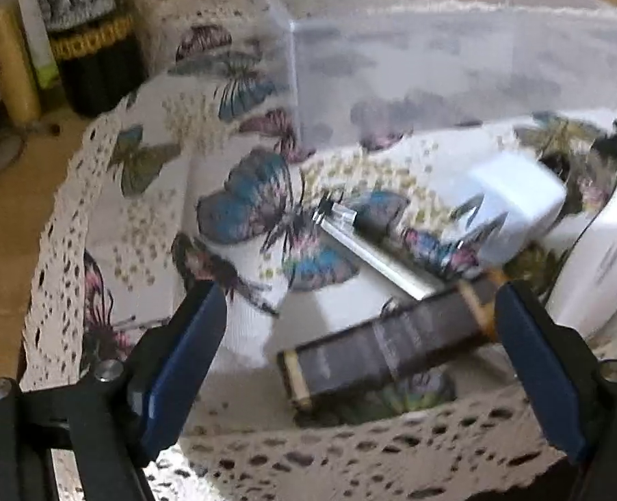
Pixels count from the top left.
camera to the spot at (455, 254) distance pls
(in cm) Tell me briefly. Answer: The spot at (455, 254) lies at roughly 17.0 cm from the camera.
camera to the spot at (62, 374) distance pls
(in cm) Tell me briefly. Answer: The spot at (62, 374) lies at roughly 13.8 cm from the camera.
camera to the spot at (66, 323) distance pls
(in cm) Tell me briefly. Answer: The spot at (66, 323) lies at roughly 15.3 cm from the camera.
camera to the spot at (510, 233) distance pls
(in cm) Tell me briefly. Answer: The spot at (510, 233) lies at roughly 14.4 cm from the camera.
